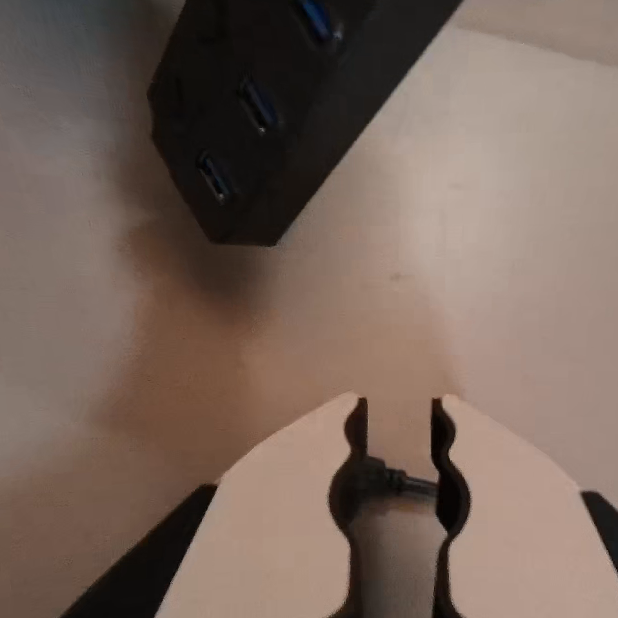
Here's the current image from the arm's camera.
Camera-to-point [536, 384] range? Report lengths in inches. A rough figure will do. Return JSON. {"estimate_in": 7}
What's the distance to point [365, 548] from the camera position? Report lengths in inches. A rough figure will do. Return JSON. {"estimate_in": 6}
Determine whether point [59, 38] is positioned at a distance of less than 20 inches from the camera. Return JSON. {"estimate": true}
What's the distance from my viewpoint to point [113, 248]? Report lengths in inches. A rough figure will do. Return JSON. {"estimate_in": 7}
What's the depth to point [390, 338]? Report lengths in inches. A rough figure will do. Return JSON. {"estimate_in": 7}
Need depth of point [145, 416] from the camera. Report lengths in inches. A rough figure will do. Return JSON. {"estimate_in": 6}
